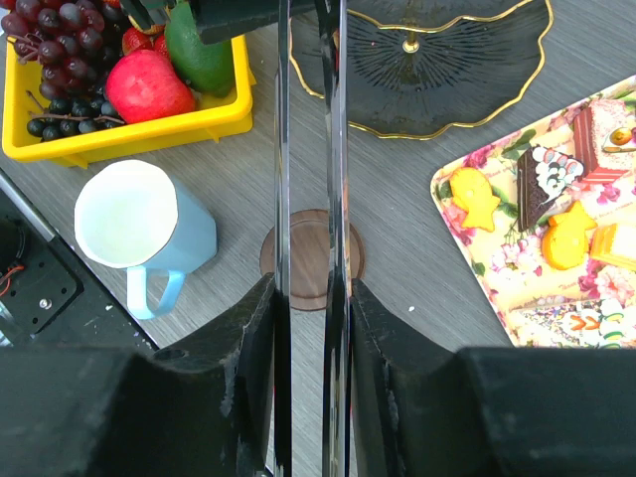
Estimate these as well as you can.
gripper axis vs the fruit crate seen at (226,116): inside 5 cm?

no

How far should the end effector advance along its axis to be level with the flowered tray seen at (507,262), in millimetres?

124 mm

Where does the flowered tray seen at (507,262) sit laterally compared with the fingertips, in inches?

6.7 in right

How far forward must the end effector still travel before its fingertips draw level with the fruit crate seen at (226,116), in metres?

0.223 m

